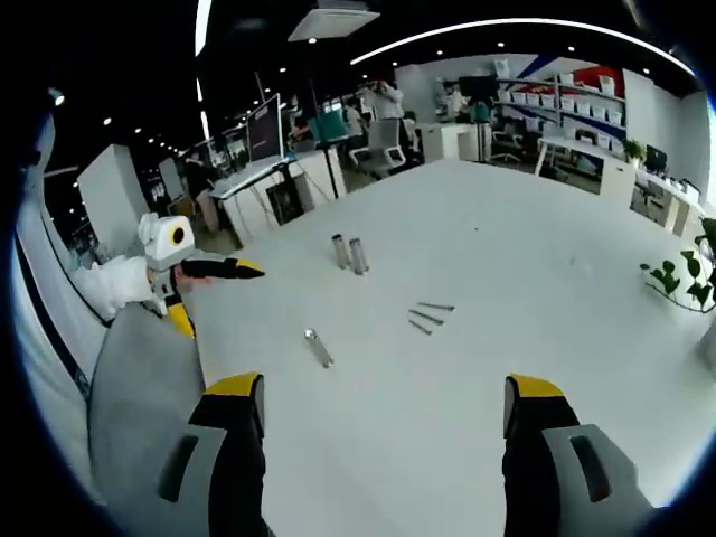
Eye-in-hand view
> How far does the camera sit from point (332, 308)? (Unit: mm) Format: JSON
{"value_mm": 362}
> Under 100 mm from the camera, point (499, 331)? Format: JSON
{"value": false}
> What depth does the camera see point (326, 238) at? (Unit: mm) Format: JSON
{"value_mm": 552}
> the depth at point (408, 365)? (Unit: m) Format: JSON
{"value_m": 0.263}
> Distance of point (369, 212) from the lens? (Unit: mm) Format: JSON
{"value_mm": 636}
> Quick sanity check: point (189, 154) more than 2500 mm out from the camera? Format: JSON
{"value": true}
